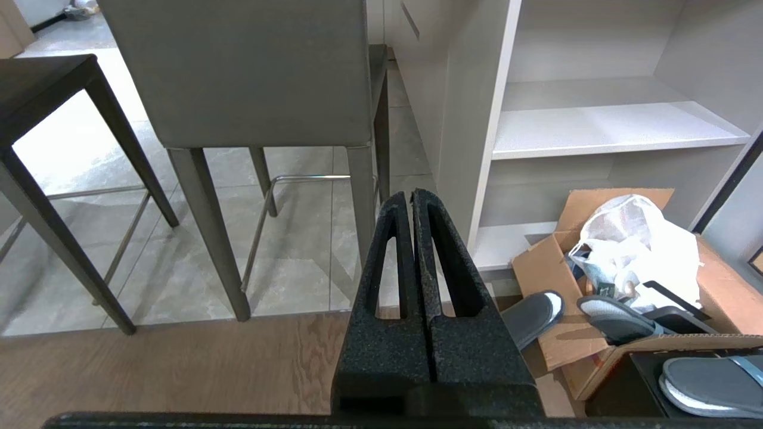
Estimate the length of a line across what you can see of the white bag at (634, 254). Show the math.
Physical size ≈ 26.2 cm
Edge pixels: (589, 218), (700, 306)
Size in the image = sqrt((700 - 589)^2 + (306 - 218)^2) = 142 px
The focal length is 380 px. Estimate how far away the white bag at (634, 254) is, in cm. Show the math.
Distance from the camera = focal length * physical size / size in the image = 380 * 26.2 / 142 = 70.1 cm
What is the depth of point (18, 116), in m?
0.669
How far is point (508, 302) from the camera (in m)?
0.983
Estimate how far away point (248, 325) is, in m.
0.956
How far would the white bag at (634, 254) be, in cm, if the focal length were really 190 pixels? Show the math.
Distance from the camera = focal length * physical size / size in the image = 190 * 26.2 / 142 = 35.1 cm
